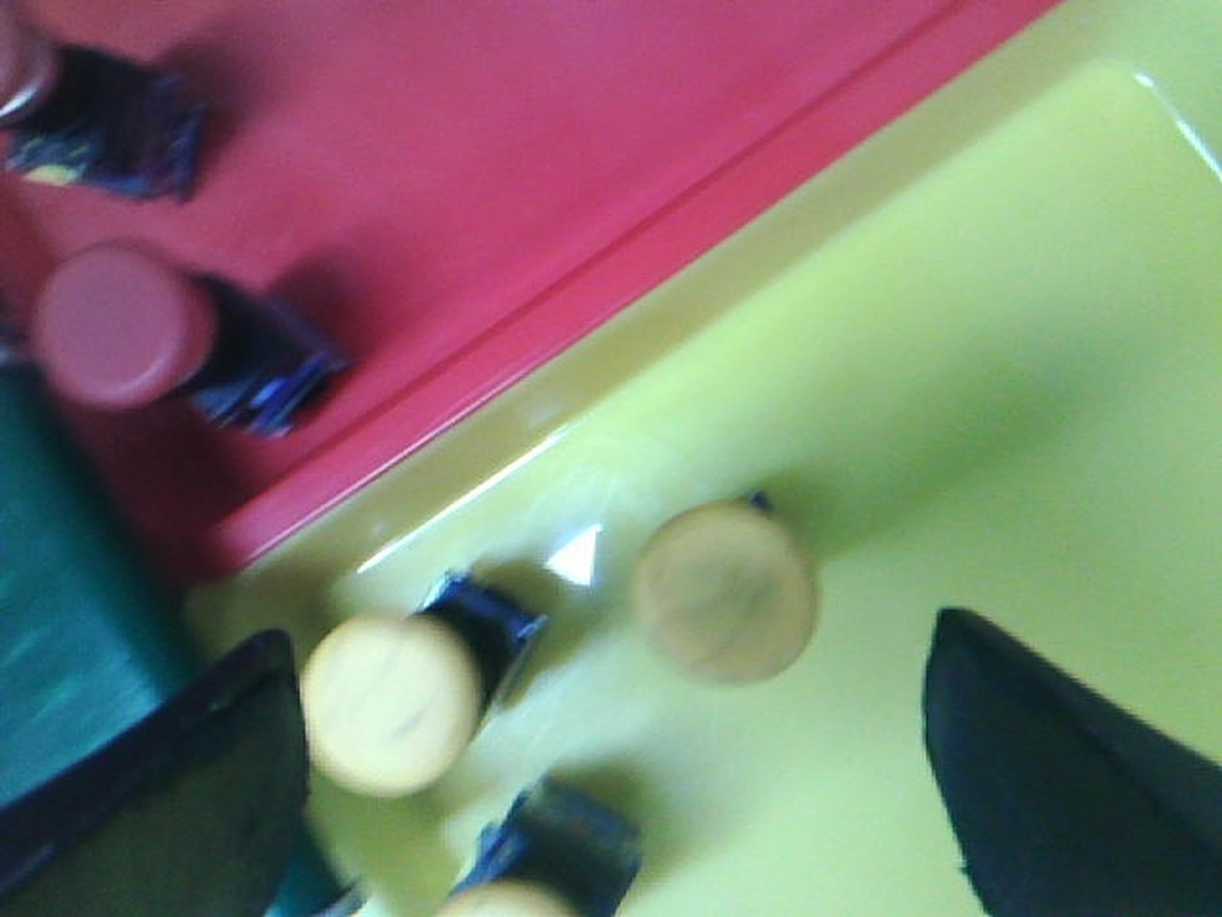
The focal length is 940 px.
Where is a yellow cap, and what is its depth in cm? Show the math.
Pixel: (392, 692)
Opposite edges: (391, 616), (391, 795)
Size in the image = 795 - 616 = 179 px
Real size ≈ 3.8 cm
Distance = focal length × real size / size in the image = 940 × 3.8 / 179 = 20.0 cm
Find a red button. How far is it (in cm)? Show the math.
Pixel: (125, 325)
Opposite edges: (48, 281), (185, 379)
Size in the image = √((185 - 48)² + (379 - 281)²) = 168 px
Real size ≈ 3.7 cm
Distance = focal length × real size / size in the image = 940 × 3.7 / 168 = 20.7 cm
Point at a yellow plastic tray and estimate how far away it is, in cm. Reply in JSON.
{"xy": [957, 352], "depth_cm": 26.3}
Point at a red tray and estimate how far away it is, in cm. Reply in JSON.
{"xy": [464, 180], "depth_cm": 28.2}
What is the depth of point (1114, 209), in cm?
25.9
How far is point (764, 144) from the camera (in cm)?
24.1
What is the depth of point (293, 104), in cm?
29.0
